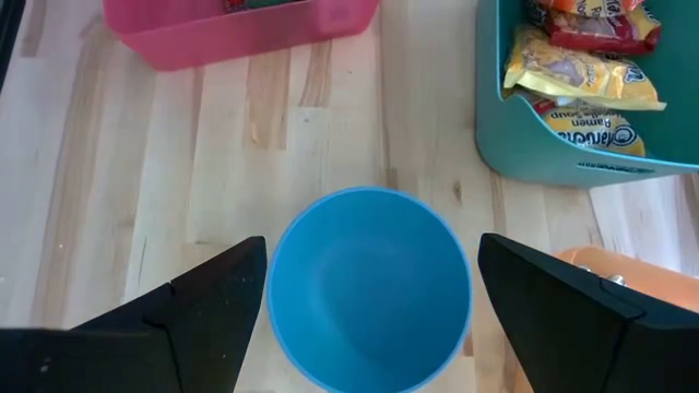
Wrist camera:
the point at (547, 237) depth estimate - 0.354 m
camera-to-blue bowl at pixel (369, 289) distance - 0.317 m
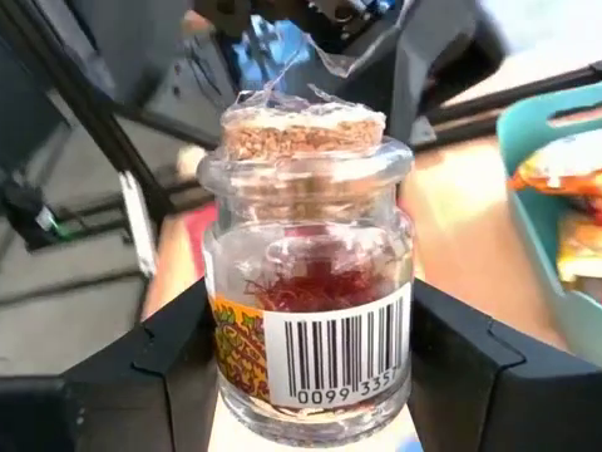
the label at pixel (248, 358) depth estimate - 0.072 m
camera-to-point at (538, 173) distance - 0.418 m
